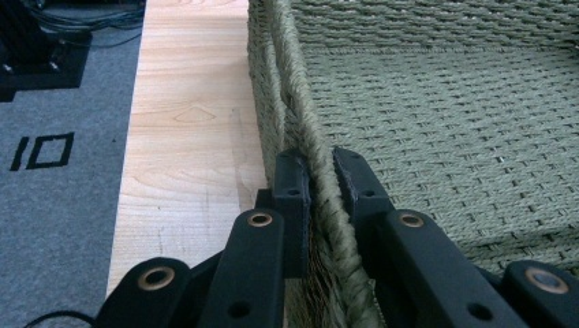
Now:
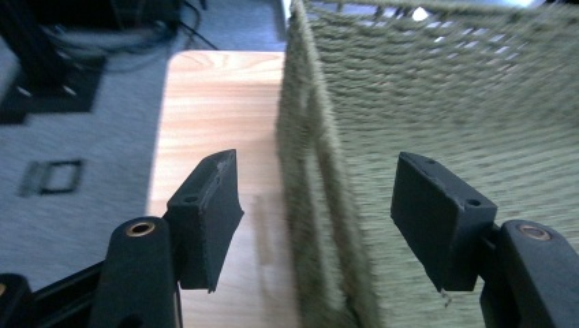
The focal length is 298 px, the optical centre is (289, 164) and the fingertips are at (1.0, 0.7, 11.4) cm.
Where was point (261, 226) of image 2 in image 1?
[236, 133]
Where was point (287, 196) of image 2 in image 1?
[259, 109]
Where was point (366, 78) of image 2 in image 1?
out of view
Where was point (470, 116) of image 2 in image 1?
[435, 41]
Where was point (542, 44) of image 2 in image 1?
out of view
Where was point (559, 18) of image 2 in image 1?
out of view
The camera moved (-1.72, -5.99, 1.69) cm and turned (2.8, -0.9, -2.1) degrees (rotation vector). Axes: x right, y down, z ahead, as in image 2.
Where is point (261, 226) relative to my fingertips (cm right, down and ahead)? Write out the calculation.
Same point in image 1: (236, 133)
Lens distortion: small
With the camera's turn undone = (236, 133) rotated by (-2.8, 0.9, 2.1) degrees = (242, 146)
Parallax in y = 146 - 226 = -80 px
Pixels from centre = 146 - 164 = -18 px
Depth = (focal length × move down - pixels from centre × move ahead) / parallax = (298 × (-5.99) - (-18) × 1.69) / (-80) = (-1785.02 - (-30.42)) / (-80) = -1754.6 / (-80) = 21.9 cm
Right of the camera = (x - centre x) × depth / focal length = (261 - 289) × 21.9 / 298 = -2.1 cm
Down from the camera = (y - centre y) × depth / focal length = (226 - 164) × 21.9 / 298 = 4.6 cm
From the fingertips = (right, down, depth) - fingertips = (-2.1, 4.6, 21.9) - (1.0, 0.7, 11.4) = (-3.1, 3.9, 10.5) cm
If I closed now, would that point be between the fingertips? no
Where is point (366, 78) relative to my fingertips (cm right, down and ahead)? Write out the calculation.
Same point in image 1: out of view, so can't triangulate
Estimated depth ≈ 24.0 cm
Right of the camera = (x - centre x) × depth / focal length = (366 - 289) × 24.0 / 298 = 6.2 cm
Down from the camera = (y - centre y) × depth / focal length = (78 - 164) × 24.0 / 298 = -6.9 cm
From the fingertips = (right, down, depth) - fingertips = (6.2, -6.9, 24.0) - (1.0, 0.7, 11.4) = (5.2, -7.6, 12.6) cm
If I closed now, would that point be between the fingertips? no
